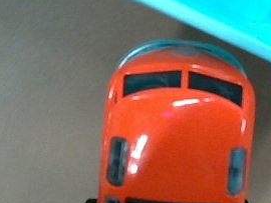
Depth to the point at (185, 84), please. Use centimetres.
Approx. 11.0 cm
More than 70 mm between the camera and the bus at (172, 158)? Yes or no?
Yes
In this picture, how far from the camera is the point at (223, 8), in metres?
Approx. 0.203 m
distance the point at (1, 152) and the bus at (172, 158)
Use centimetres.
Approx. 15.0 cm
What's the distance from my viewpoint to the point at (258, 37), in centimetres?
Approx. 12.8 cm
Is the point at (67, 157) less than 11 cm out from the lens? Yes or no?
No
